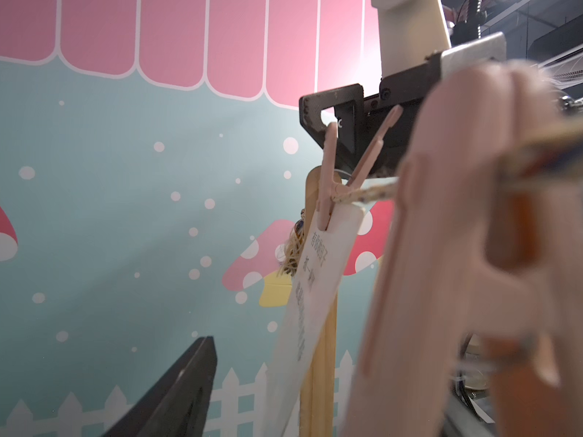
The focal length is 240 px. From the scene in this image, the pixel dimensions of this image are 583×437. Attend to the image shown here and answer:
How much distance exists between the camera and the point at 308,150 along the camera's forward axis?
0.481 meters

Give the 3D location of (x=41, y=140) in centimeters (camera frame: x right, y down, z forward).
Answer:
(-37.2, -10.9, 36.7)

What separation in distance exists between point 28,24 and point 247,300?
0.520 metres

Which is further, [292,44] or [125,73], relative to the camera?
[292,44]

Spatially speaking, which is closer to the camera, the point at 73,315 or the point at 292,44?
the point at 73,315

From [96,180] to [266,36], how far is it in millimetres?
376

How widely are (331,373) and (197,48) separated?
491 millimetres

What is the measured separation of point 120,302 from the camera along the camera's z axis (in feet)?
1.330

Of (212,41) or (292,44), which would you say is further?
(292,44)

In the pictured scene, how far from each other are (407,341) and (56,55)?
1.823 feet

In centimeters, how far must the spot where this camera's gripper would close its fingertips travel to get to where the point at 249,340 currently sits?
41.6

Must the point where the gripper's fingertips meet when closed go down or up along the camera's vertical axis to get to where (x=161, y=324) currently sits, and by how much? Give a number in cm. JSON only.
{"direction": "down", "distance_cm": 12.1}

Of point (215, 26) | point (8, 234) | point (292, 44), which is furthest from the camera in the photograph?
point (292, 44)

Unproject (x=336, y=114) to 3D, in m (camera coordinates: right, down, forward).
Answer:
(0.034, -0.074, 0.182)

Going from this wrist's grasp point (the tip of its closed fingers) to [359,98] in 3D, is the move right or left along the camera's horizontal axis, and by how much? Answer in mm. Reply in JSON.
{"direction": "right", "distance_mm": 50}

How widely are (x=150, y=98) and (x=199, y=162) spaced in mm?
122

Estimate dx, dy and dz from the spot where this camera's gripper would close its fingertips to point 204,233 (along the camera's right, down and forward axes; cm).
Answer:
(-15.6, -2.3, 33.9)

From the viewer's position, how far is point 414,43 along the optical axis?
17.7cm

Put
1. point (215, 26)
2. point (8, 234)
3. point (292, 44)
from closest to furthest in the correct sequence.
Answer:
point (8, 234), point (215, 26), point (292, 44)

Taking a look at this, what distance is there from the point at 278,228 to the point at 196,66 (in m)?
0.305

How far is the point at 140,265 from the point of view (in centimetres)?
41.1

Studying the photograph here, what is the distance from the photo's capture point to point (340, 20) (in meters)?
0.493

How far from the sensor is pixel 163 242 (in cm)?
41.8

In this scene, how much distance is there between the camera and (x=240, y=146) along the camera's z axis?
44.5cm

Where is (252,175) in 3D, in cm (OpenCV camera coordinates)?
(-7.2, -7.5, 45.3)

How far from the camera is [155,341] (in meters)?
0.422

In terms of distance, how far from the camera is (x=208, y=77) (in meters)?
0.426
